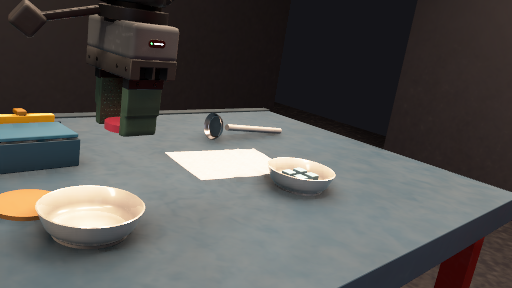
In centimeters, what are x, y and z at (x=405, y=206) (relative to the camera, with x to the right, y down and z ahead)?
(27.2, 11.4, 83.2)

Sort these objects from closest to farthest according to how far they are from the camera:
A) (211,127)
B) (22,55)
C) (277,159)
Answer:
(277,159), (211,127), (22,55)

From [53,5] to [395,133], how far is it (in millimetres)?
3211

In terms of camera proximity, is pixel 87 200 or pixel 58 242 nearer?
pixel 58 242

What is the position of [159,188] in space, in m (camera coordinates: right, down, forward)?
(-0.155, 0.072, 0.736)

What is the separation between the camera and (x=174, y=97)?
487.8 cm

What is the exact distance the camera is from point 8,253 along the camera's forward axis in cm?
49.4

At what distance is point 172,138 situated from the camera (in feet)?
3.393

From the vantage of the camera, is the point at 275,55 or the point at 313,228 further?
the point at 275,55

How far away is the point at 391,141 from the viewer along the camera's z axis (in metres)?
4.360

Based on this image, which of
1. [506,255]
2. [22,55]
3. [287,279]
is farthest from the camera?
[22,55]

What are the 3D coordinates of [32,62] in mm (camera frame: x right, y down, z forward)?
(-1849, -674, 3788)

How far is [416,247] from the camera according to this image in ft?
2.193

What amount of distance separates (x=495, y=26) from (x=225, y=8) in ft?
8.793

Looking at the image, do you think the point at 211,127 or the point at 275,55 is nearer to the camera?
the point at 211,127

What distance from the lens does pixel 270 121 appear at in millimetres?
1383

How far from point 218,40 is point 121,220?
15.264 ft

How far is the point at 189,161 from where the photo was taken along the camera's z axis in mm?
886

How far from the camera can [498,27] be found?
11.902ft

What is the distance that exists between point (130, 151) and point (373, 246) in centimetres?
49.9

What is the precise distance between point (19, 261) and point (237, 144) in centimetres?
63.4

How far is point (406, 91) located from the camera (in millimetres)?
4215

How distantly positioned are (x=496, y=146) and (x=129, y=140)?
11.542ft
